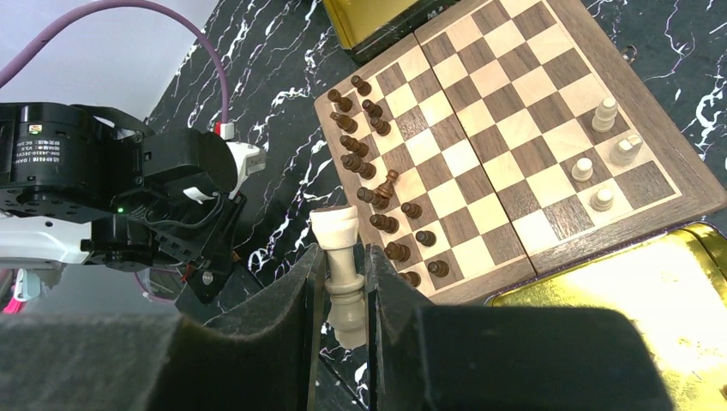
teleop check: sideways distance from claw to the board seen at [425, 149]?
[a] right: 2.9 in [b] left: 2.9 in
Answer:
[a] right: 2.9 in
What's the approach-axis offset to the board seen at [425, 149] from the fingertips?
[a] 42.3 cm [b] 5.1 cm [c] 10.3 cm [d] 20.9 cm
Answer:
[d] 20.9 cm
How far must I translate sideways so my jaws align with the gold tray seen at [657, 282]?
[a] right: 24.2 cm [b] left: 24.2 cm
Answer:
[a] right: 24.2 cm
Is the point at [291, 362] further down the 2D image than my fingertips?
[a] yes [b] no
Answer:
[a] yes
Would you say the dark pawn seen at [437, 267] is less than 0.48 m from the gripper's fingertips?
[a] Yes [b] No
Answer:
[a] Yes
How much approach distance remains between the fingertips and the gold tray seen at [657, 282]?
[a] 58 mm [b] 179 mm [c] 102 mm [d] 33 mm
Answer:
[a] 58 mm
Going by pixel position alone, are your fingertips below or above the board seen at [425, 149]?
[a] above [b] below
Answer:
[b] below
